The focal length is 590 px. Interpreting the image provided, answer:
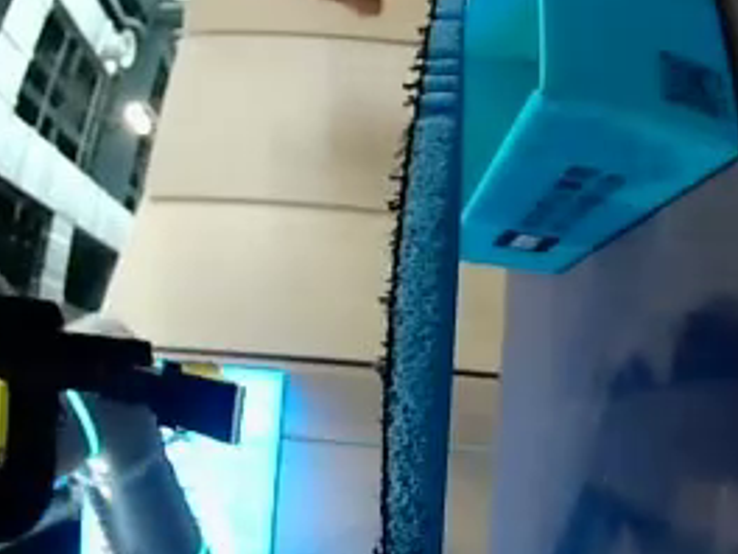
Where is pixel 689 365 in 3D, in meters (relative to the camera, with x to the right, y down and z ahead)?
(0.220, 0.053, 0.360)

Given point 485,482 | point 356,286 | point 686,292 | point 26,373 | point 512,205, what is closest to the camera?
point 26,373

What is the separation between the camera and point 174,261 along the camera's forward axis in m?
2.051

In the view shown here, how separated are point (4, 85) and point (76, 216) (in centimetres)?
181.5

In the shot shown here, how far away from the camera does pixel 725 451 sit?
30.0cm

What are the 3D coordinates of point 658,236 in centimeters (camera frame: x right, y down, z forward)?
(22.6, -4.0, 42.8)

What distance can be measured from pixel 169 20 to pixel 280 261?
5440 millimetres

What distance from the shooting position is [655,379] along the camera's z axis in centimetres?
40.6

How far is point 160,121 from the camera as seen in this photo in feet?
7.487

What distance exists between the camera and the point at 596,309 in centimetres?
53.7

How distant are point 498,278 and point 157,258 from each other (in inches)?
48.50

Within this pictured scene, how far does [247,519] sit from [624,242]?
150.6 centimetres

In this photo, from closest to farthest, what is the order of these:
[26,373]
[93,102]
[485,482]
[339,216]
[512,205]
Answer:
[26,373]
[512,205]
[485,482]
[339,216]
[93,102]

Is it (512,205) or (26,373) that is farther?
(512,205)

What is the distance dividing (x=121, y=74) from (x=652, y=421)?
7275mm

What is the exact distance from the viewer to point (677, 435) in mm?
360

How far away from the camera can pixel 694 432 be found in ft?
1.117

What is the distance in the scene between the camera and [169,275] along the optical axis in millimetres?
2017

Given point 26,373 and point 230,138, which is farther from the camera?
point 230,138

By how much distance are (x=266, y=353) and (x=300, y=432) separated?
0.906 feet

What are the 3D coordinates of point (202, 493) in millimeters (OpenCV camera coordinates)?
(-519, 639, 1657)

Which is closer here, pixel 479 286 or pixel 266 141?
pixel 479 286

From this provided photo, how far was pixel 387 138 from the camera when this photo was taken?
2298 mm
